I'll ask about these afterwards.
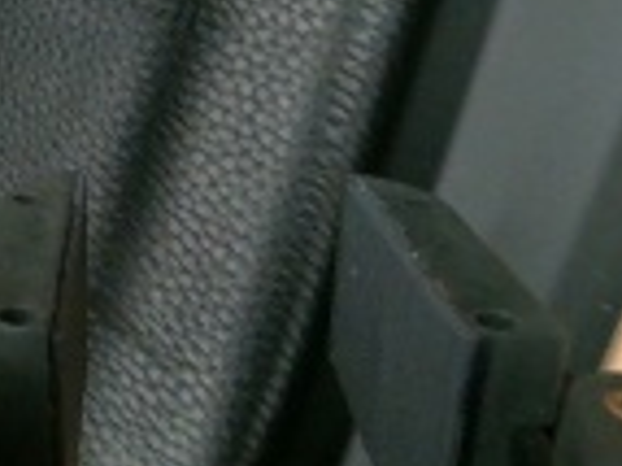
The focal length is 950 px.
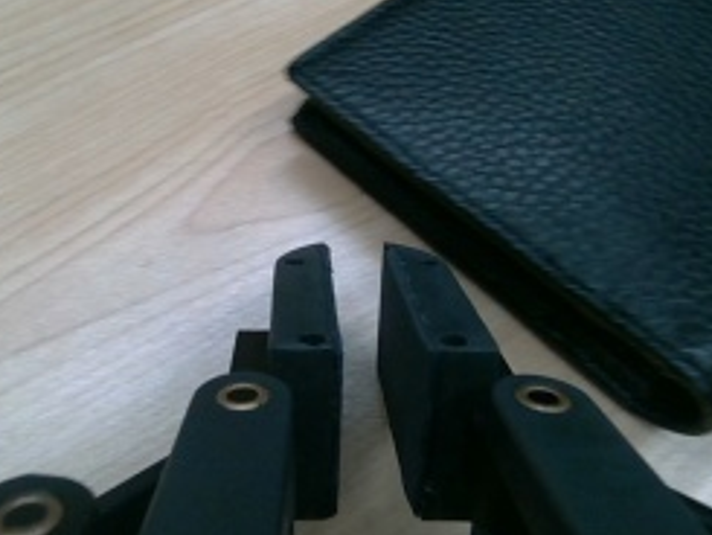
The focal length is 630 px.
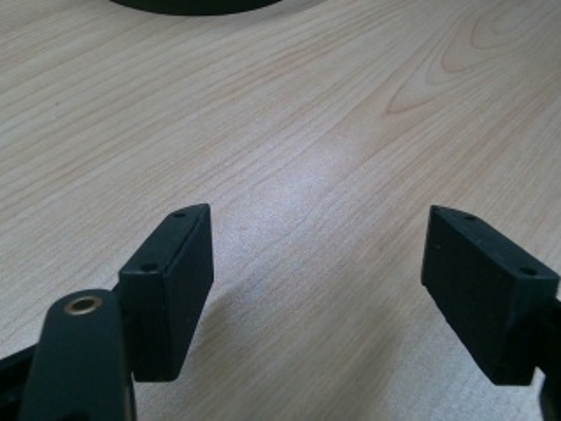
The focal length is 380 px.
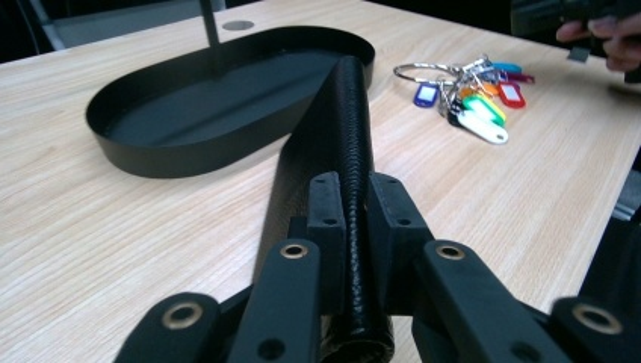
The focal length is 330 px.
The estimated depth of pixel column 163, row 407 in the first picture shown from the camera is 15.8cm.
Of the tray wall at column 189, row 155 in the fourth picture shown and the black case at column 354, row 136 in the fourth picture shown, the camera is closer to the black case.
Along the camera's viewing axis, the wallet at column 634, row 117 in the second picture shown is 13.2cm out.
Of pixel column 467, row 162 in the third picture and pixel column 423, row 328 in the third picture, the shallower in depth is pixel column 423, row 328 in the third picture.
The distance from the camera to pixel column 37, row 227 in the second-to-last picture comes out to 12.3cm.
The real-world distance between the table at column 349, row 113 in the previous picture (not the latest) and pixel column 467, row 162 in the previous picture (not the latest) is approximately 5.1cm.
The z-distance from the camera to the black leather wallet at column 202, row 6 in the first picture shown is 16.1cm.
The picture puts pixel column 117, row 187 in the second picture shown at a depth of 12.6cm.
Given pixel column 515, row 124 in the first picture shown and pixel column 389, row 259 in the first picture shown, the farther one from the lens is pixel column 515, row 124 in the first picture shown.
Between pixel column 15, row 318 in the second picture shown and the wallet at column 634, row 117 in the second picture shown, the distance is 12.7cm.
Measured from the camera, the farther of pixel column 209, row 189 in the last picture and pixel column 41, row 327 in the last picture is pixel column 209, row 189 in the last picture.
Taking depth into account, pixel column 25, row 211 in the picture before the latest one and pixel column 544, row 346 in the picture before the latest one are 14.5cm apart.
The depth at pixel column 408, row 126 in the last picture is 30.8cm.
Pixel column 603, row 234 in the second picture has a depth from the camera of 11.8cm.
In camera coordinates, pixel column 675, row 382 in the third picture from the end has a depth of 11.2cm.
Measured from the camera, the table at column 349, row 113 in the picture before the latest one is 16.3cm away.
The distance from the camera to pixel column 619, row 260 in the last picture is 20.1cm.
